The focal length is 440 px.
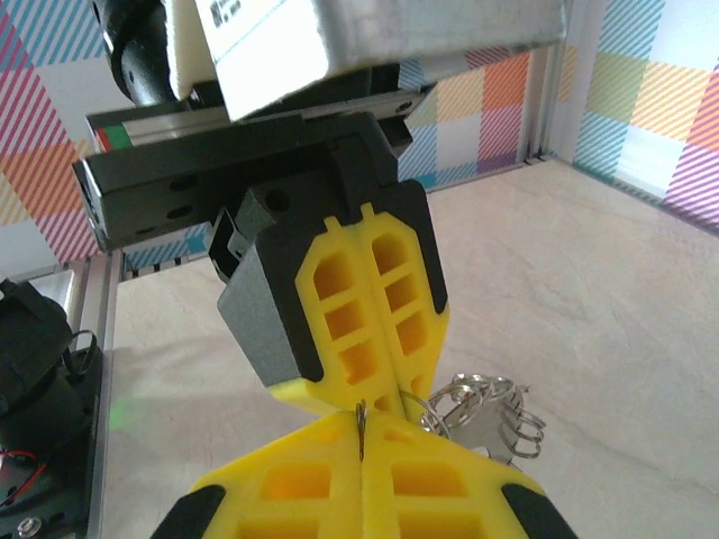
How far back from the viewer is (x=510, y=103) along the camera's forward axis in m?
0.771

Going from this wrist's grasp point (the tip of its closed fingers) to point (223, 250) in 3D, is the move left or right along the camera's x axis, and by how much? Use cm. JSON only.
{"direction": "left", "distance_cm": 4.3}

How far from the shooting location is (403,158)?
747mm

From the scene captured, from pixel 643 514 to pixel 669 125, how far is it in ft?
1.719

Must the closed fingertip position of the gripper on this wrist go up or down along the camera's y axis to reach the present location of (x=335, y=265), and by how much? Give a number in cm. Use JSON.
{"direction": "up", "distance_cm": 3.6}

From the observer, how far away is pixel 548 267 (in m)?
0.519

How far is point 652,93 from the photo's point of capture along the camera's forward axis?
60.3cm

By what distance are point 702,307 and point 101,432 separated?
0.593m

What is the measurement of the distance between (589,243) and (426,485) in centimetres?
56.1

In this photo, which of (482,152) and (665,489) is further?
(482,152)

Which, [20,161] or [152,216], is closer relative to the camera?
[152,216]

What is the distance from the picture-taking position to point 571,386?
385 mm

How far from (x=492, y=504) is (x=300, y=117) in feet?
0.296

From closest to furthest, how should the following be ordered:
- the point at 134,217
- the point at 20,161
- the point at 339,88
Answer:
the point at 134,217, the point at 339,88, the point at 20,161

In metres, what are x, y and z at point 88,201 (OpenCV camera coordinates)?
(-0.064, -0.017, 0.106)

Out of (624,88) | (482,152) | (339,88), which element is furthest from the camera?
(482,152)

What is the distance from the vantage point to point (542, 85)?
754 mm

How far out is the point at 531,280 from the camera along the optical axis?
0.503 m

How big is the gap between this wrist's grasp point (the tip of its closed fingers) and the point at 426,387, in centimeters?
3.8

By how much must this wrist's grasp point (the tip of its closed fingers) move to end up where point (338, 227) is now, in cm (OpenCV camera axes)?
(-0.5, -4.6, 1.5)

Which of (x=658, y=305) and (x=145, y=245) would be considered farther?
(x=145, y=245)

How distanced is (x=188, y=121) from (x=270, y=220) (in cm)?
2.8

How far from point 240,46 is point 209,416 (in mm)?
389

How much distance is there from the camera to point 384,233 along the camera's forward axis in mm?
115

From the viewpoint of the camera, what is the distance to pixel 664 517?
29.6cm

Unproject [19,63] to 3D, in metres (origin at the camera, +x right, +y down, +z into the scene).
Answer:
(-0.372, -0.231, 0.487)

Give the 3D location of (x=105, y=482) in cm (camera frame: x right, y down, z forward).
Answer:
(-20.1, 17.1, 35.3)
